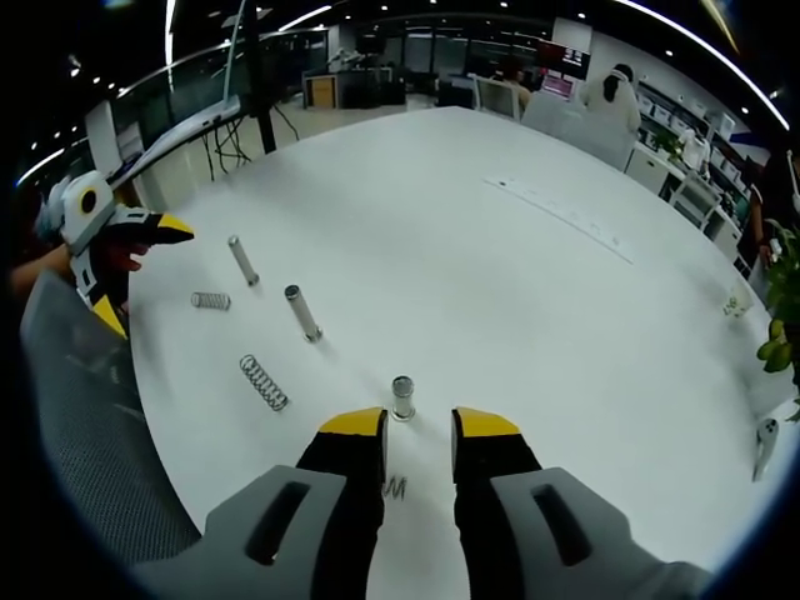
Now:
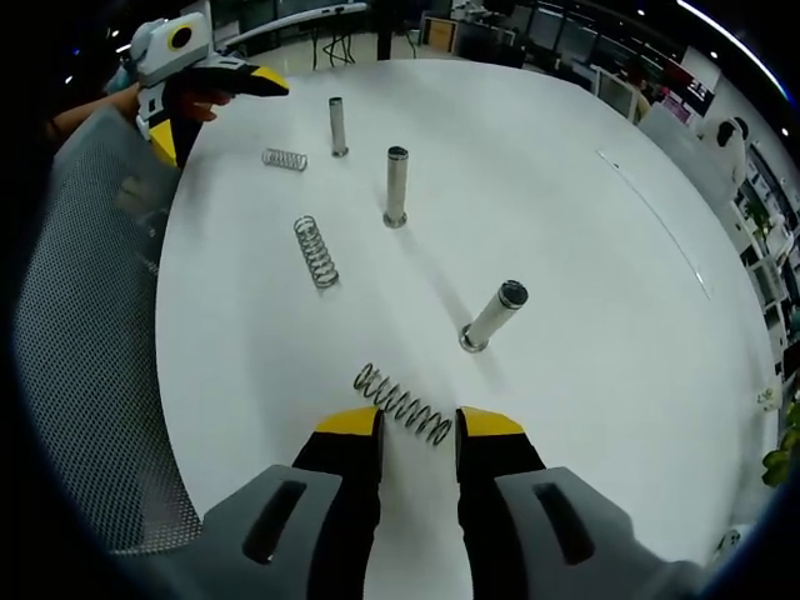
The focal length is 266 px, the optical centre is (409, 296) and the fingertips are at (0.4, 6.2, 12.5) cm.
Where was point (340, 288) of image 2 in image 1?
[291, 404]
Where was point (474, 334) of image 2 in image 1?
[399, 409]
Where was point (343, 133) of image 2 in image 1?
[249, 265]
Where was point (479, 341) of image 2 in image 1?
[408, 411]
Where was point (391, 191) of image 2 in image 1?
[300, 320]
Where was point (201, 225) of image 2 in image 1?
[165, 378]
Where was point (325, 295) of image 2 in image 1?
[281, 412]
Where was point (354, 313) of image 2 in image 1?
[308, 421]
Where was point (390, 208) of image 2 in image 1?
[305, 328]
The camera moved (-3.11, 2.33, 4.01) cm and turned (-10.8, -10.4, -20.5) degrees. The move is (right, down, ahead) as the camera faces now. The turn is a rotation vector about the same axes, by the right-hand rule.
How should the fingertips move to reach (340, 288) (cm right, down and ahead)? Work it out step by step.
In image 1: (291, 404)
Lens distortion: too large to triangulate
Depth ≈ 15.6 cm
Right of the camera ≈ -4.2 cm
Down from the camera ≈ -0.5 cm
Offset = (right, down, depth) - fingertips = (-4.2, -0.5, 15.6) - (0.4, 6.2, 12.5) = (-4.6, -6.7, 3.1) cm
Between the fingers? no
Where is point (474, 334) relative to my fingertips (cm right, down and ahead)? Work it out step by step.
In image 1: (399, 409)
Lens distortion: too large to triangulate
Depth ≈ 13.5 cm
Right of the camera = (x - centre x) · depth / focal length = (474 - 409) · 13.5 / 266 = 3.3 cm
Down from the camera = (y - centre y) · depth / focal length = (334 - 296) · 13.5 / 266 = 1.9 cm
Offset = (right, down, depth) - fingertips = (3.3, 1.9, 13.5) - (0.4, 6.2, 12.5) = (2.9, -4.3, 1.0) cm
Between the fingers? no
